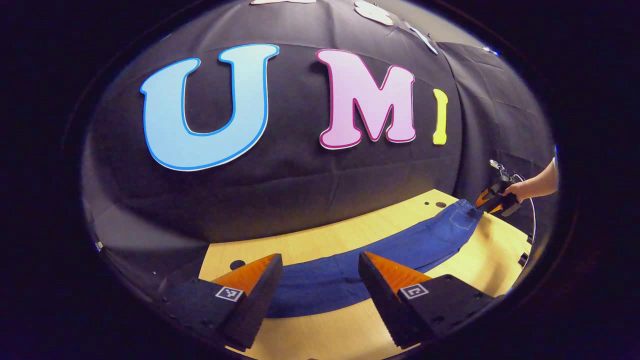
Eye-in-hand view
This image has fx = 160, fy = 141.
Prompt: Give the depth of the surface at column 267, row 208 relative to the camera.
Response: Around 418 mm

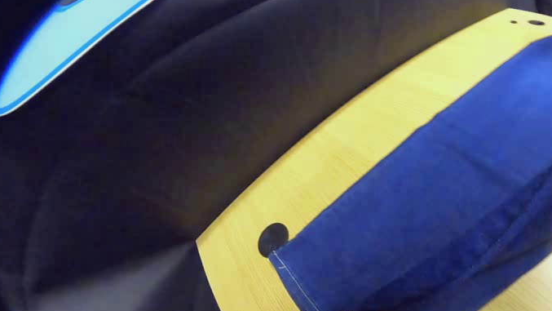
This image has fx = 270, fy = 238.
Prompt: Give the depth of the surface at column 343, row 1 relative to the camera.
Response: Around 281 mm

